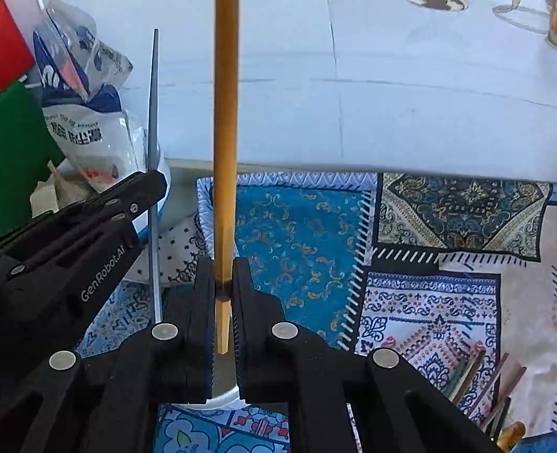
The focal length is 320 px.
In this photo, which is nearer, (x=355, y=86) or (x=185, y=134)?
(x=355, y=86)

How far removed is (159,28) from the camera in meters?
0.277

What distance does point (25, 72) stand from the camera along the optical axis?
0.327 m

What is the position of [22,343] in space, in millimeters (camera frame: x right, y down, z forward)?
(-76, 40, 73)

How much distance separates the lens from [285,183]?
401 mm

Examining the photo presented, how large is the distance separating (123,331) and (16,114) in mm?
328

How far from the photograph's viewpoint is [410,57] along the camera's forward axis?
250 mm

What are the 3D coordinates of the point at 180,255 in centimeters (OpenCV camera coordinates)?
(-12.2, 3.7, 39.4)

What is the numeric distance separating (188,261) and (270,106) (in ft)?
0.687

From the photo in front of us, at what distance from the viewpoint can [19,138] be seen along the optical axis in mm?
329

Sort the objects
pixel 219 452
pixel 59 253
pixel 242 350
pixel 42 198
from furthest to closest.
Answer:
1. pixel 42 198
2. pixel 219 452
3. pixel 59 253
4. pixel 242 350

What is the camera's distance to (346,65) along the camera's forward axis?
276mm

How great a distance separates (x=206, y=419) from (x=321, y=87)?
0.352m

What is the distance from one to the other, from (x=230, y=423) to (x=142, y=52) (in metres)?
0.412

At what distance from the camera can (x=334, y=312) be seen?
337 mm

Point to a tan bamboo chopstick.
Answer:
(226, 103)

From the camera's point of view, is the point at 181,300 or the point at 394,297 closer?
the point at 181,300

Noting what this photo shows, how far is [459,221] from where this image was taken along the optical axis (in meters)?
0.369
